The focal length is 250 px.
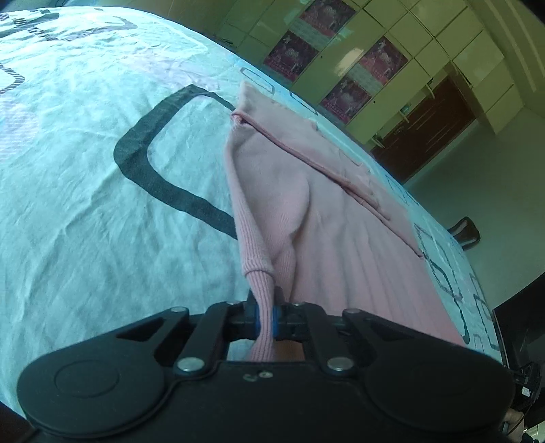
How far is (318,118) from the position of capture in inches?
27.12

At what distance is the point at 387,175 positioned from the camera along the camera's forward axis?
0.823 meters

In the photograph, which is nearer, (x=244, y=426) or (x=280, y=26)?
(x=244, y=426)

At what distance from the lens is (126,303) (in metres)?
0.120

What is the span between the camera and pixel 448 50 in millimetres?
1688

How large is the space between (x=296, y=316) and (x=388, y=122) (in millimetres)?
3385

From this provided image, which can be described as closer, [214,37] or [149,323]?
[149,323]

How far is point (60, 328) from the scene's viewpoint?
87 millimetres

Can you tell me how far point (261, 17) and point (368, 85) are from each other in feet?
4.348

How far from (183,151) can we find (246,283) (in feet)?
0.448

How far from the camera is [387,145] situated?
3.115m

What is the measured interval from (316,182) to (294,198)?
9.6 cm

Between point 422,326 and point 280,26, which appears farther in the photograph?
point 280,26

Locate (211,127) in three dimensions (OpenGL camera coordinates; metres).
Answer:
(-0.067, 0.123, -0.282)

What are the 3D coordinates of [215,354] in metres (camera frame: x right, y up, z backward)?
(-0.015, -0.035, -0.066)

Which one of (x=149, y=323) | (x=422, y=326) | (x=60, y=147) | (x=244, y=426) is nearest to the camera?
(x=244, y=426)

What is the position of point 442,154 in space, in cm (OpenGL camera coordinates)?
(263.4, 115.4, -303.6)

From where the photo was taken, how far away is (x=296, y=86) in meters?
2.362

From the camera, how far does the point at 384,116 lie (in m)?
2.472

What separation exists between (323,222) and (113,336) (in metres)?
0.271

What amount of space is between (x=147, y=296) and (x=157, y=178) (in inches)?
3.84

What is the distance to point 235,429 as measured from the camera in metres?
0.039

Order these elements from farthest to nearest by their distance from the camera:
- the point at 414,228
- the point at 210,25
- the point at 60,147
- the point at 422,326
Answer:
the point at 210,25 → the point at 414,228 → the point at 422,326 → the point at 60,147
